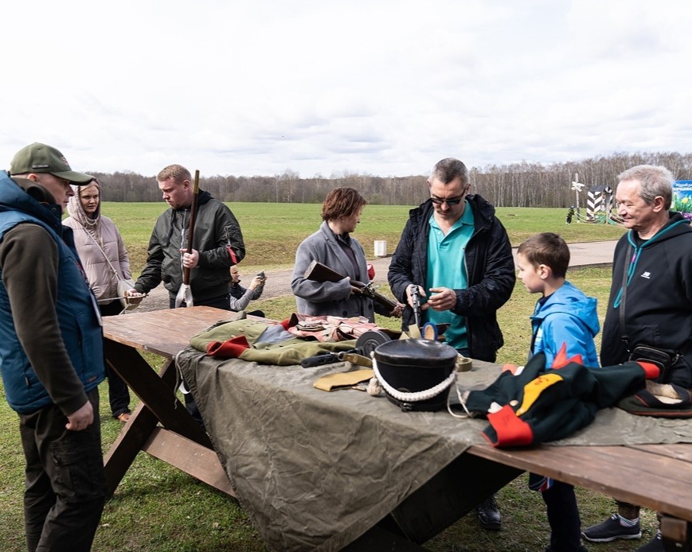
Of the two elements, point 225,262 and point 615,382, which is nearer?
point 615,382

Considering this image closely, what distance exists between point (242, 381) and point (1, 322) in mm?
1009

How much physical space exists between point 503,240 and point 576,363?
165 centimetres

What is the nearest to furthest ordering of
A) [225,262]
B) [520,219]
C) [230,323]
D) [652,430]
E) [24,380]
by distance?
[652,430], [24,380], [230,323], [225,262], [520,219]

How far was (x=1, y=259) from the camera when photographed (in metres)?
2.28

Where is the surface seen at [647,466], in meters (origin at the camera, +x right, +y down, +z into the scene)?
(0.85, 0.53, 1.64)

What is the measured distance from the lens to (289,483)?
7.90ft

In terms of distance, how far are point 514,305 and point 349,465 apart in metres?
8.78

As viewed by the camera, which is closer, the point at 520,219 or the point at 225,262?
the point at 225,262

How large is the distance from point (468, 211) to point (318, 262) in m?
0.96

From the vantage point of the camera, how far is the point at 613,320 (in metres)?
3.08

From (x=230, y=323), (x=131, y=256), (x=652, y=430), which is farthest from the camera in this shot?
(x=131, y=256)

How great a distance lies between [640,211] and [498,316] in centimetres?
658

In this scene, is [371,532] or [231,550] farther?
[231,550]

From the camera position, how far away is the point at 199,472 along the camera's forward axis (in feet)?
11.4

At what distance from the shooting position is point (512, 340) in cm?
771

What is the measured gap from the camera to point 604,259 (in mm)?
17497

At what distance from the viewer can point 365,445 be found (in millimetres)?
2094

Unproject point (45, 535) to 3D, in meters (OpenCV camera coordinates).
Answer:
(-1.27, 1.10, 2.46)

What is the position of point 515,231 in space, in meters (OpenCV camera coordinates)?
(8.91, -2.32, 30.76)

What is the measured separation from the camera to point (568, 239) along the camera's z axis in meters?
28.1

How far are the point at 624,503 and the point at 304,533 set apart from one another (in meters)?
1.97

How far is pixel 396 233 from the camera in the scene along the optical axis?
29.3 m
